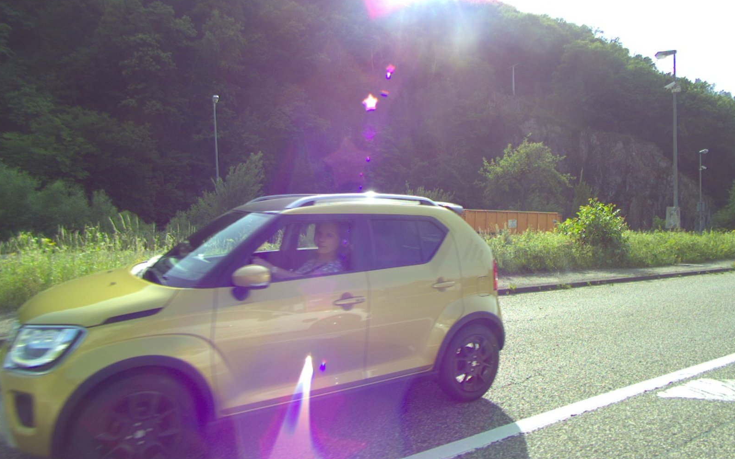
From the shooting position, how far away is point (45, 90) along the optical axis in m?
69.6

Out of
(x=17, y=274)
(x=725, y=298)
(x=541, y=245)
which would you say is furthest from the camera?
(x=725, y=298)

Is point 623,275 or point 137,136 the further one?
point 137,136

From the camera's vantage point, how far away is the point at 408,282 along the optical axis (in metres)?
3.28

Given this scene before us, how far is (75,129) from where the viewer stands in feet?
199

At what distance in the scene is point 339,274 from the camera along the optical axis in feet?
10.0

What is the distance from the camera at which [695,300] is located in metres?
7.59

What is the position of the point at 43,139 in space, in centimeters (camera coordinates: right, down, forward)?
(-4241, -1128, 5754)

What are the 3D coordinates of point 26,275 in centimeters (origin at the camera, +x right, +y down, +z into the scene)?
(-471, 62, 612)

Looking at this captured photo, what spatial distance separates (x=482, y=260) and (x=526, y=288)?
56cm

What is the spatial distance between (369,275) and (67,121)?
7406 cm

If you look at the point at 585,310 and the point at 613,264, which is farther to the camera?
the point at 613,264

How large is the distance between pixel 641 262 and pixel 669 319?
672 cm

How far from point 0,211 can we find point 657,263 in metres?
33.8

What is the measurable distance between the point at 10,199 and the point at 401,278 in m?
33.7

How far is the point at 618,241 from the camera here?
1338 cm

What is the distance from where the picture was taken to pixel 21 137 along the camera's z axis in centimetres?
5528

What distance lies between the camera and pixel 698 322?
6014mm

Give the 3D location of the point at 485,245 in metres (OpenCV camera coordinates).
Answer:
(1.10, 0.14, 4.31)

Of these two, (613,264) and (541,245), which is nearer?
(541,245)

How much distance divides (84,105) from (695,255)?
74.1m

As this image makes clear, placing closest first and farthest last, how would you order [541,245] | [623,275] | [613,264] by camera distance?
[541,245] < [623,275] < [613,264]

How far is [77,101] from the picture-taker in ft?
247
